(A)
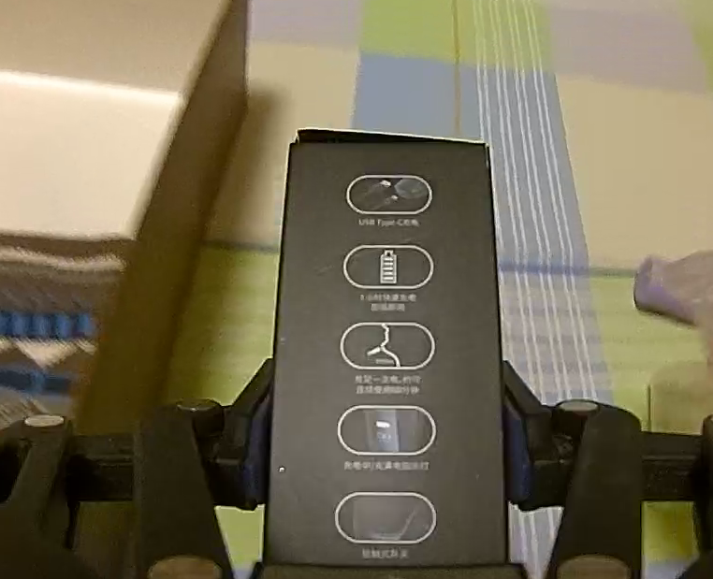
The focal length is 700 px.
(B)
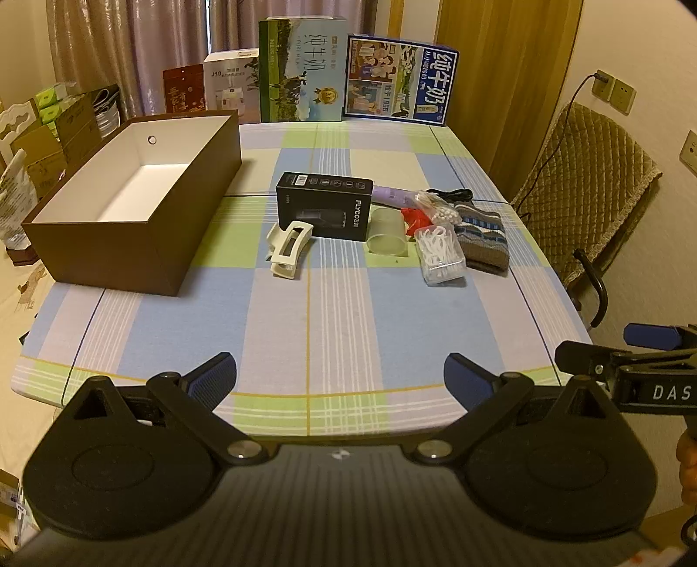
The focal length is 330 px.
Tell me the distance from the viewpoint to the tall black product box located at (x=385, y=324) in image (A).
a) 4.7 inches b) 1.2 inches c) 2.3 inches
a
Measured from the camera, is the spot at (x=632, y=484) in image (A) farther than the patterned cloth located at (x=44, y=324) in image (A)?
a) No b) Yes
a
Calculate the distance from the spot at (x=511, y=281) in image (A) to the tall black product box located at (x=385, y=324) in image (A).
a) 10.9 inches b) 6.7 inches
a
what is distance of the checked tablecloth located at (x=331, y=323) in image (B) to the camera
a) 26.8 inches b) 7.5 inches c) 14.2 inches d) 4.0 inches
c
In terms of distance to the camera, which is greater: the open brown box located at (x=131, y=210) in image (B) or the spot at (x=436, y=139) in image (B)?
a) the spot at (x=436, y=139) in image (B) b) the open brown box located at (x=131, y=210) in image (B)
a
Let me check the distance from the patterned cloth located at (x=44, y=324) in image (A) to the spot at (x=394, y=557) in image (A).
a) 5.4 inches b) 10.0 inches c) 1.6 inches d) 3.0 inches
b
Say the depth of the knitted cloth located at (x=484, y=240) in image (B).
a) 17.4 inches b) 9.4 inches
a
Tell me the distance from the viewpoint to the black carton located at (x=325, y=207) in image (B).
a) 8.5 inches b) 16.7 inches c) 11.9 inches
b
